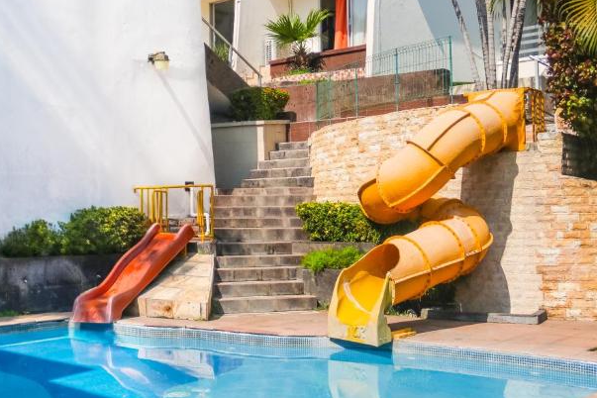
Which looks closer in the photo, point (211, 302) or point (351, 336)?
point (351, 336)

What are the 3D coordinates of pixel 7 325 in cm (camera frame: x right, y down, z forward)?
(-403, 176, 1080)

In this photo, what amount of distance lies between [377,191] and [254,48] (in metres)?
12.3

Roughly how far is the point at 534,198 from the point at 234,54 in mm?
12546

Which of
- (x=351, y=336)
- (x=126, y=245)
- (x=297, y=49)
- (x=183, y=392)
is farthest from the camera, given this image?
(x=297, y=49)

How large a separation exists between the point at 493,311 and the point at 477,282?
1.45 ft

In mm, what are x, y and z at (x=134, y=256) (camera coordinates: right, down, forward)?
(-2655, 939, 12765)

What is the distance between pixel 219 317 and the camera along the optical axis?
11534 millimetres

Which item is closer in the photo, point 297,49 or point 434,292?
point 434,292

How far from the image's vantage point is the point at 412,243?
10.4 m

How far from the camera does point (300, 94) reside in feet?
57.5

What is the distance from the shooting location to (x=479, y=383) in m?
8.36

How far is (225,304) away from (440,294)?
3115 millimetres

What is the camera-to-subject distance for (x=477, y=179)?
11.7 m

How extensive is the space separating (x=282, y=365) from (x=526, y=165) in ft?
14.8

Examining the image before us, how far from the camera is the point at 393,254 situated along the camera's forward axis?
34.7 ft

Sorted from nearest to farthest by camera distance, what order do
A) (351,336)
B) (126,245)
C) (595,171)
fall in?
(351,336) → (595,171) → (126,245)

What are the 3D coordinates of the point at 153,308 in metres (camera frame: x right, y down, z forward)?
(-2.13, 1.61, 11.67)

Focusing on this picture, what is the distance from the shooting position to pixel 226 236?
13.6 metres

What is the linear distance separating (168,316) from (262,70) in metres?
11.9

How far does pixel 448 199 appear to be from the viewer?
1145cm

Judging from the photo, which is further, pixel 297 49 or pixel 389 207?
pixel 297 49

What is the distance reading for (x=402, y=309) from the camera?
11977 millimetres
